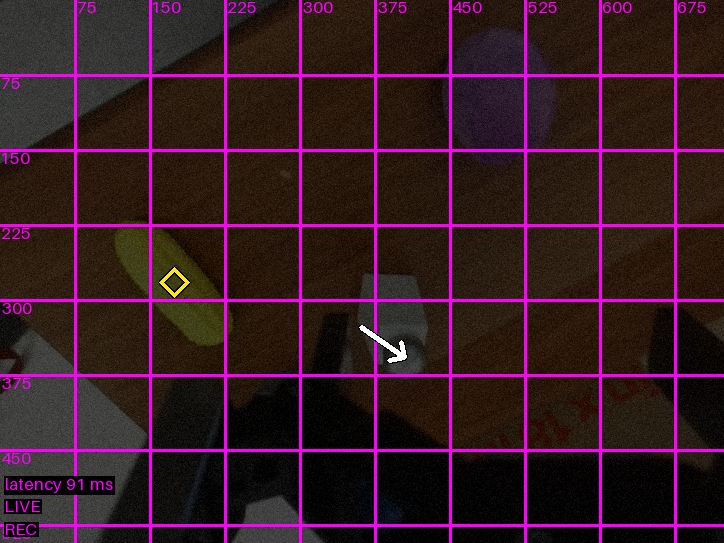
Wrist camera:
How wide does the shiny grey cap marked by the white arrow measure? I'd say 24 mm.
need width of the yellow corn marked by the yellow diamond It's about 32 mm across.
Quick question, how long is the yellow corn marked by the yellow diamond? Approximately 89 mm.
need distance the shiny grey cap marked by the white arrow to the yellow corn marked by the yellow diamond Approximately 137 mm.
